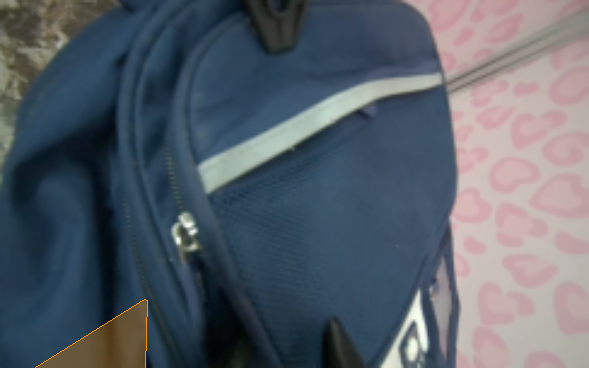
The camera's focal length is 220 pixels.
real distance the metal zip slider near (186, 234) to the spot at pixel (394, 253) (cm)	11.9
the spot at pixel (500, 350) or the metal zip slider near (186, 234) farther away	spot at pixel (500, 350)
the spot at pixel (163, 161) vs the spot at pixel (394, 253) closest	spot at pixel (163, 161)
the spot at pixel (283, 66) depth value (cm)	9.0
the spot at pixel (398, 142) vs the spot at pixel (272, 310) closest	spot at pixel (272, 310)
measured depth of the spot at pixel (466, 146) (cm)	53.1
